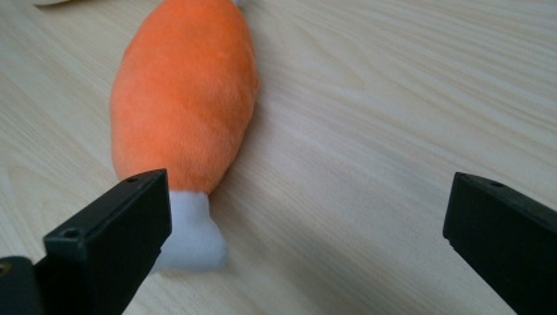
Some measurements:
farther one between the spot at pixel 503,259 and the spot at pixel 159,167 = spot at pixel 159,167
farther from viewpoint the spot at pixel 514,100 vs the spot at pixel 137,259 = spot at pixel 514,100
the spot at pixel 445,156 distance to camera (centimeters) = 15.1
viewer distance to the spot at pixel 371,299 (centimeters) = 12.8
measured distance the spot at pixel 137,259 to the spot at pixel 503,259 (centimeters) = 9.0
